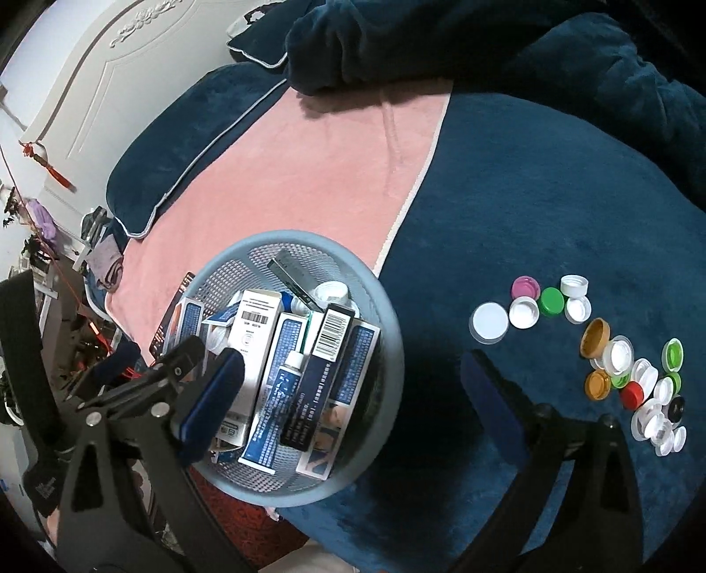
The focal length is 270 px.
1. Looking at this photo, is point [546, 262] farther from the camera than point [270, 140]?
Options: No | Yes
No
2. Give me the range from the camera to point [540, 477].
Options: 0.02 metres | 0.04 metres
0.04 metres
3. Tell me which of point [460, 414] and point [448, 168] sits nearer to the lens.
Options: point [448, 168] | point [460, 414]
point [460, 414]
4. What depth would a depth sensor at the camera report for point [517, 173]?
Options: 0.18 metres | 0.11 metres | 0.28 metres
0.28 metres
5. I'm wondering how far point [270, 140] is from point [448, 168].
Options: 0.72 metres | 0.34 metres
0.34 metres
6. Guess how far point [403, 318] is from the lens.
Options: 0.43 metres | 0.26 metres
0.26 metres
